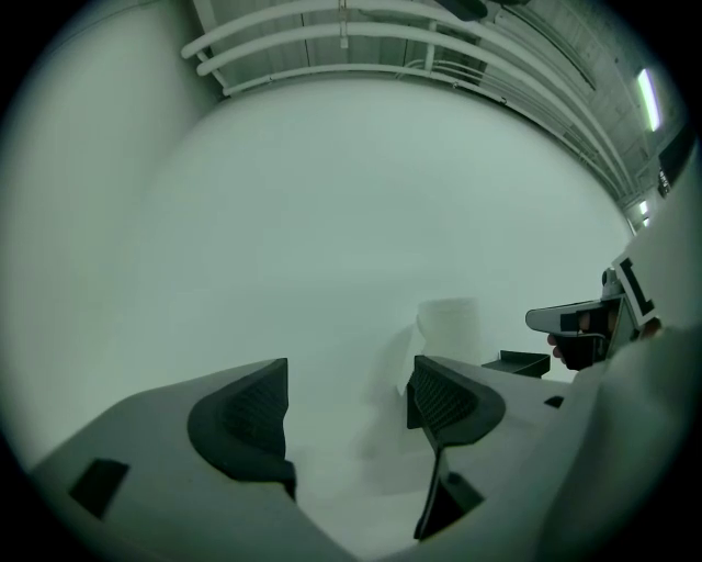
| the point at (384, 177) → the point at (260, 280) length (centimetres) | 33 |
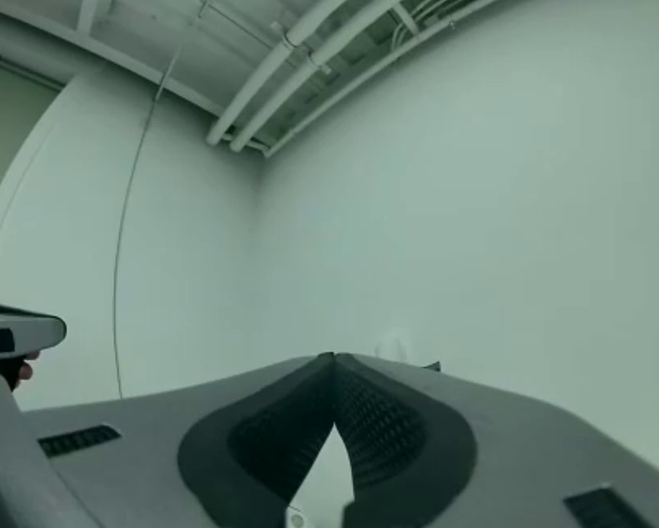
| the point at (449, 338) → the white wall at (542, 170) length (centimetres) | 62 |
